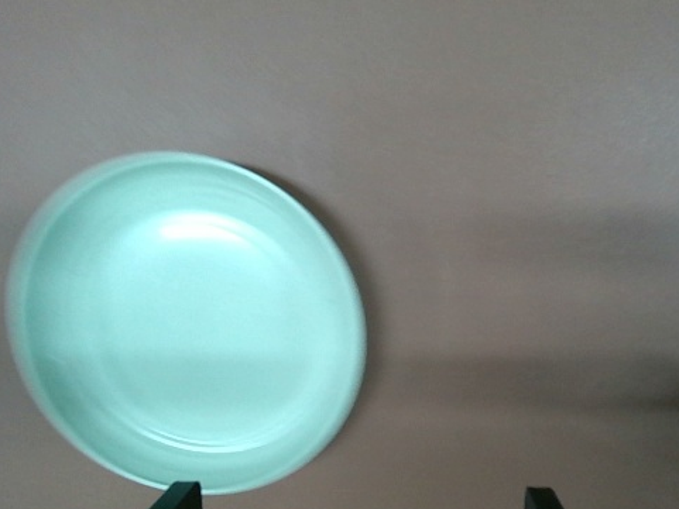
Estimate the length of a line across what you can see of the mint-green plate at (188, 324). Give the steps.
Physical span ≈ 20.0 cm
Opposite edges: (9, 302), (364, 341)
Span in the image = sqrt((364 - 9)^2 + (341 - 302)^2) = 357 px
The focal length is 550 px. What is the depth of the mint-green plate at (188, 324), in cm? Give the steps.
Depth = focal length * physical span / span in the image = 550 * 20.0 / 357 = 30.8 cm
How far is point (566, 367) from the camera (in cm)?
33.5
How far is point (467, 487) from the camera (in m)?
0.354
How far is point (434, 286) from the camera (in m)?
0.325
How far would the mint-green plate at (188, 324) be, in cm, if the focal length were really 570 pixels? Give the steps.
Depth = focal length * physical span / span in the image = 570 * 20.0 / 357 = 31.9 cm
